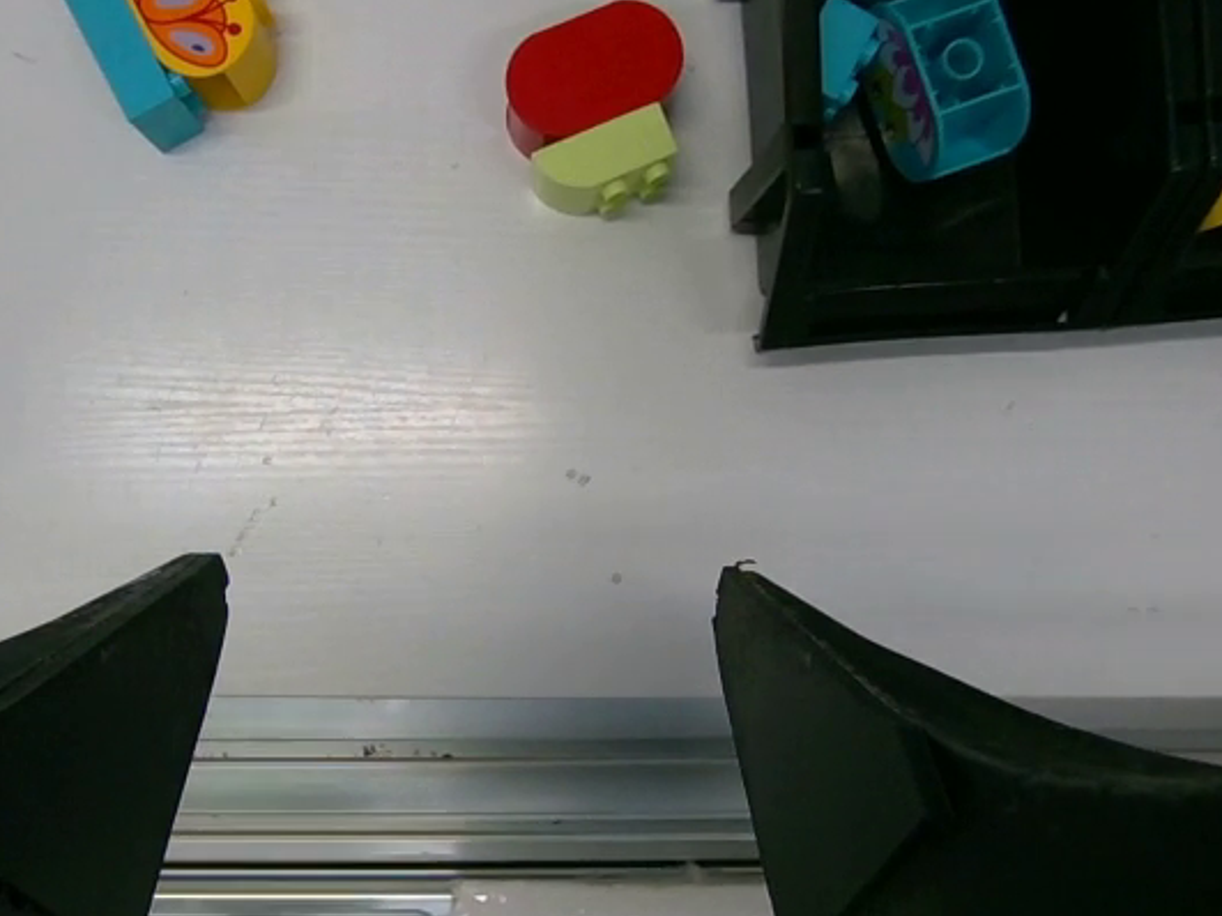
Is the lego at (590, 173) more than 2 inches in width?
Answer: no
